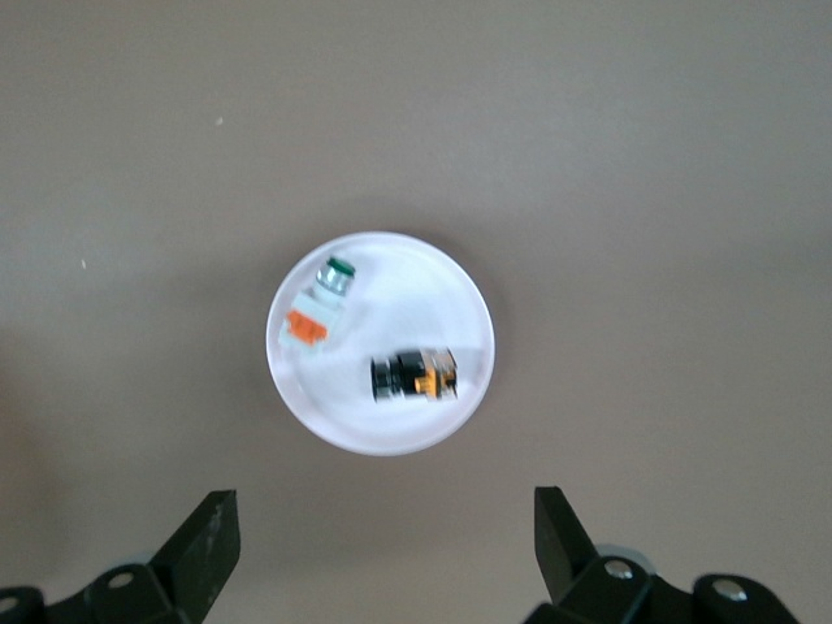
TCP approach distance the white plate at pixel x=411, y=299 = 25.6 cm
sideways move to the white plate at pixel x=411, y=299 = Right: 0.7 cm
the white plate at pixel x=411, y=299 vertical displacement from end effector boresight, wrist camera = Up: 4.2 cm
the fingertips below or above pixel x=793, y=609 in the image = Above
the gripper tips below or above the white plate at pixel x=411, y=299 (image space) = Below
